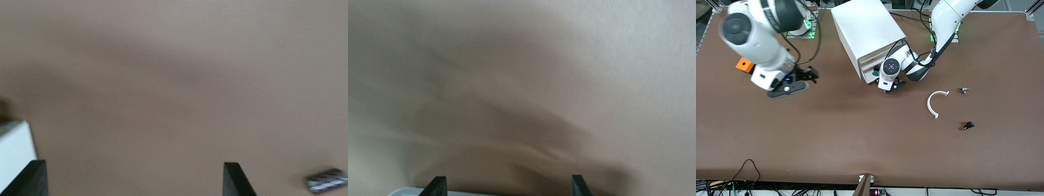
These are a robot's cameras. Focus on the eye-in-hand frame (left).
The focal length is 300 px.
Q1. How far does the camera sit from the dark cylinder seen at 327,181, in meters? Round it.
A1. It's 0.52 m away.

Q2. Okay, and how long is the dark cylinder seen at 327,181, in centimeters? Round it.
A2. My estimate is 7 cm.

